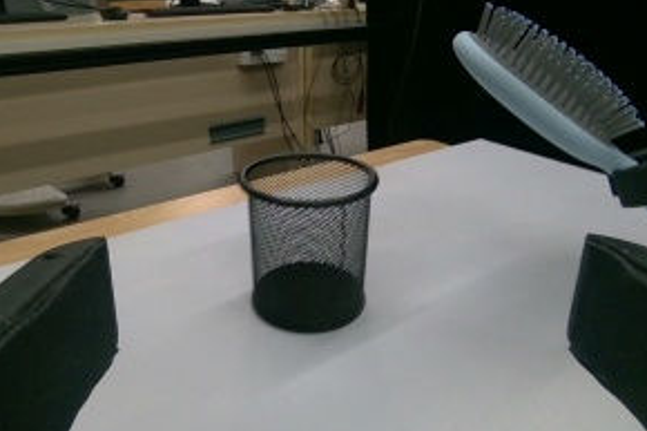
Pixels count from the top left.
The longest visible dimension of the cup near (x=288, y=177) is 124 millimetres.
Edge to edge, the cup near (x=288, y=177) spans 75 millimetres.
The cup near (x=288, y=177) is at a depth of 347 millimetres.
